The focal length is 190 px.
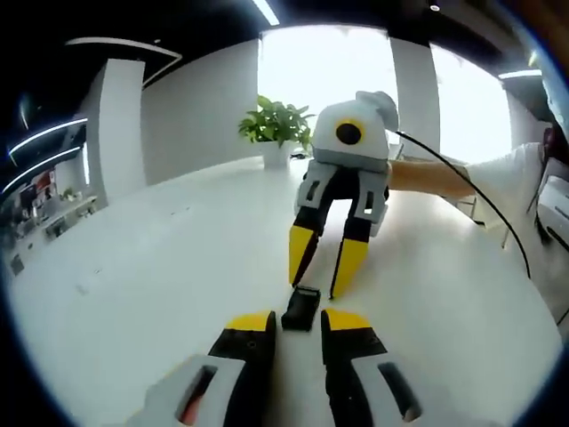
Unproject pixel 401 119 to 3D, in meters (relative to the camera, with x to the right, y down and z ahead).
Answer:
(1.297, -1.243, 1.724)

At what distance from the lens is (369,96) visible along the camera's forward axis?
15.1 cm

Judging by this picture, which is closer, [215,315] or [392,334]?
[392,334]

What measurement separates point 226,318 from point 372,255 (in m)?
0.163

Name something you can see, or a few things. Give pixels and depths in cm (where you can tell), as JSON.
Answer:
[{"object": "small black plastic buckle", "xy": [301, 308], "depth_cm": 12.6}, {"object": "white round table", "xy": [133, 294]}]

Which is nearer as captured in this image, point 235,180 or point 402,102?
point 235,180

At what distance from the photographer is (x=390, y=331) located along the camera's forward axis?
0.108m

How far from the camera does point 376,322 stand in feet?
0.389

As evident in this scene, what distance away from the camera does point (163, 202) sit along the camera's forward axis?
44.7 centimetres

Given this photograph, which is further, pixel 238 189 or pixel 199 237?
pixel 238 189

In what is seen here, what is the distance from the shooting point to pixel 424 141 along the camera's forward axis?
175.1 cm

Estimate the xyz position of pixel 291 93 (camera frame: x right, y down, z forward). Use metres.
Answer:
(-0.017, -1.592, 1.917)

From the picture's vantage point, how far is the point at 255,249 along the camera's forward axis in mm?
220

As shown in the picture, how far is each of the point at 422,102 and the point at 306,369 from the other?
267.3 cm

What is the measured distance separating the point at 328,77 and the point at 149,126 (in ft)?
9.798

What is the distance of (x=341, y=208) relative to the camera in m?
0.336

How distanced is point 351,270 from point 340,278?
0.035 feet

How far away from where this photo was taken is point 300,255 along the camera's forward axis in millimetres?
158
